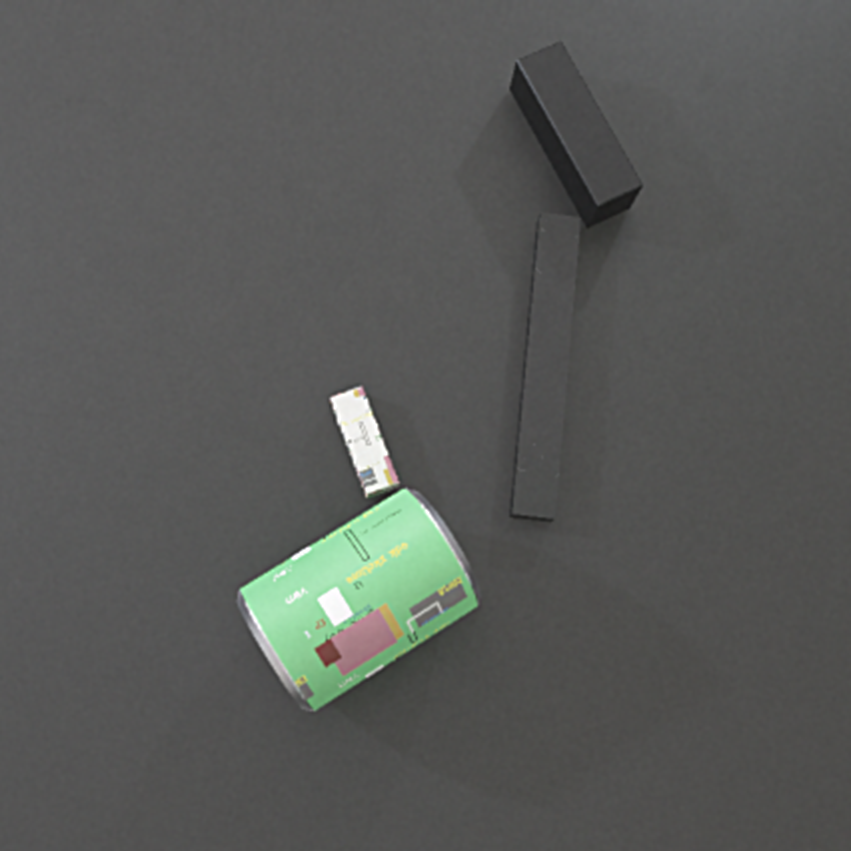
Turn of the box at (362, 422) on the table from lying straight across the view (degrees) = 69
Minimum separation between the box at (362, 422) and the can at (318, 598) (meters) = 0.014
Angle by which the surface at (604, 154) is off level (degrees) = 0
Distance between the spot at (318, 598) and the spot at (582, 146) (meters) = 0.308
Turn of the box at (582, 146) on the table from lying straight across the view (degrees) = 63
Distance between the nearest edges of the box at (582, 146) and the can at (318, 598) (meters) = 0.202
